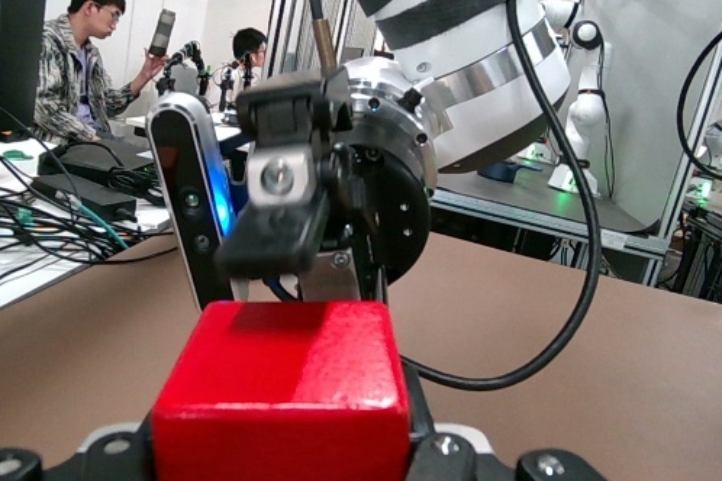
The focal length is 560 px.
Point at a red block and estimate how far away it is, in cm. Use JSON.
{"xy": [283, 412], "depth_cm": 10.9}
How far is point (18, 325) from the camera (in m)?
0.609
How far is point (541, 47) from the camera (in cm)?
32.3
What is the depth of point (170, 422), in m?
0.109
